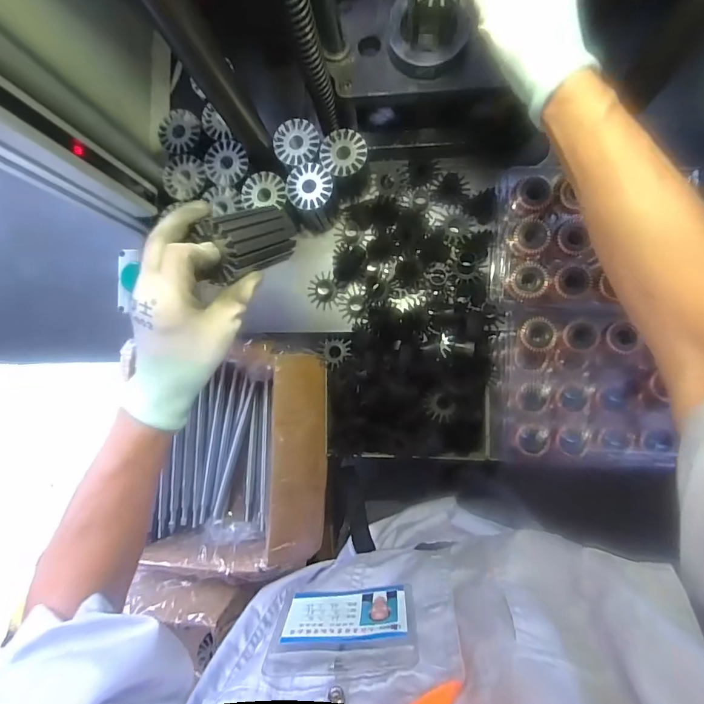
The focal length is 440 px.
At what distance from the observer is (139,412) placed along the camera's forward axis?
0.354m

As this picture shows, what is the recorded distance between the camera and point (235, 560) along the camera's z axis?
0.564 meters

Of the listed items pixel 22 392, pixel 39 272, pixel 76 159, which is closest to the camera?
pixel 76 159

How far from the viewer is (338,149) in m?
0.501

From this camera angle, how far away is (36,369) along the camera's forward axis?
0.851 metres

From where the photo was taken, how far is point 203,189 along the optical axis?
20.37 inches

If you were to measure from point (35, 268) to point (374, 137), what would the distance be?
185.9 cm

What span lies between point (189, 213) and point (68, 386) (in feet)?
2.442

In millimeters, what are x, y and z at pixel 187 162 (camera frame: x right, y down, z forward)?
(-194, -223, 521)

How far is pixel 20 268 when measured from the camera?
1.804 m

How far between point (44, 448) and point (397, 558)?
31.10 inches

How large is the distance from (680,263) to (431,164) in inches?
13.81

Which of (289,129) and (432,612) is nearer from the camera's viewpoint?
(432,612)

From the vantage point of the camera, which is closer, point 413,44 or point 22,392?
point 413,44

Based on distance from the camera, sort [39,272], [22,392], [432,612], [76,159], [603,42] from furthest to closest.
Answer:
1. [39,272]
2. [22,392]
3. [603,42]
4. [76,159]
5. [432,612]

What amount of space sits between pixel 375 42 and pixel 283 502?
54.1 cm

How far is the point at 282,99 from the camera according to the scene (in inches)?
23.90

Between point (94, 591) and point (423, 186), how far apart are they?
0.536m

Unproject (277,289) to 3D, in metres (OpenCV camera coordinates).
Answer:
(-0.097, -0.081, 0.573)

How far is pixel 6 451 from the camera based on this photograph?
821mm

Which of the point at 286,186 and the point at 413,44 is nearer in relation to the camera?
the point at 413,44

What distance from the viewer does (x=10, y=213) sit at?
1723 mm

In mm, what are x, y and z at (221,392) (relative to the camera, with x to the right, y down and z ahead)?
(-201, 63, 681)
